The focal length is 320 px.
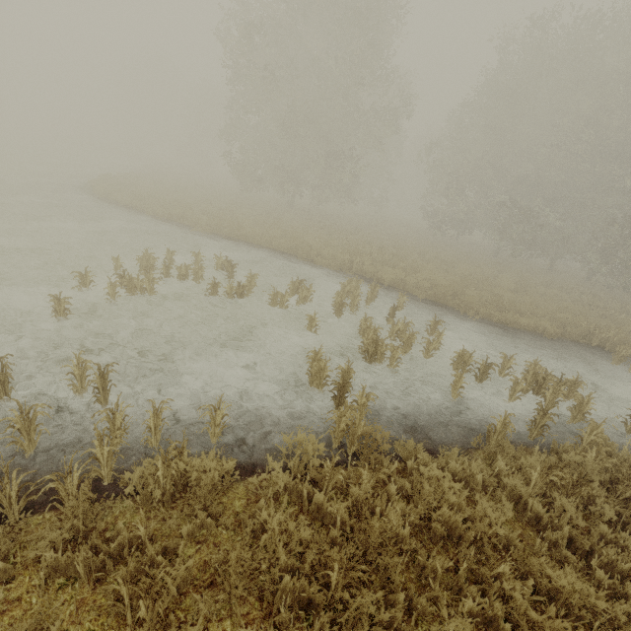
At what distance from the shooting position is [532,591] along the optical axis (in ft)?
11.6

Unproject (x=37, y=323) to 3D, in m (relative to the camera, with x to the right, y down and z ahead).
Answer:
(-5.91, 0.18, 6.72)

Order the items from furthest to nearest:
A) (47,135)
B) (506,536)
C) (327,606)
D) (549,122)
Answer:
(47,135) > (549,122) > (506,536) > (327,606)

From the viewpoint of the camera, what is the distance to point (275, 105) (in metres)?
25.0

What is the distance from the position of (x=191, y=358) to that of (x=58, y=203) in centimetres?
1510

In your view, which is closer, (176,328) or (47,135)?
(176,328)

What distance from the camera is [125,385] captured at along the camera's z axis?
214 inches

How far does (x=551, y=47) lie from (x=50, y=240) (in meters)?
29.6

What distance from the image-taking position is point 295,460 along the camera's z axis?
429 centimetres

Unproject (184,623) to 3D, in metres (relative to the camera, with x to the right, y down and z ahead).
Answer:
(-1.14, 2.70, 2.76)

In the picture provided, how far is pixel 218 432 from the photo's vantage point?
4.40 meters

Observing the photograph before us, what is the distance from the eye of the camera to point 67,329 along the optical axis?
6.73 meters

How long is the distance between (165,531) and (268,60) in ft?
94.2

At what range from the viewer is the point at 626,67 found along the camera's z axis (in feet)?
60.9

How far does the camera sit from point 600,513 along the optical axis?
455 cm

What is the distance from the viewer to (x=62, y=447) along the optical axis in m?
4.11

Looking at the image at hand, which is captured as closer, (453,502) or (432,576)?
(432,576)

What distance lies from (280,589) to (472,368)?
7.48m

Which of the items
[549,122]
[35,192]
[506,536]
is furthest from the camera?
[549,122]

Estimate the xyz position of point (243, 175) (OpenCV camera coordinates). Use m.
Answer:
(-6.17, -11.88, 26.88)

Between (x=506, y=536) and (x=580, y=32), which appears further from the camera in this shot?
(x=580, y=32)

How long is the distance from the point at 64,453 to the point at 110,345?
2892mm
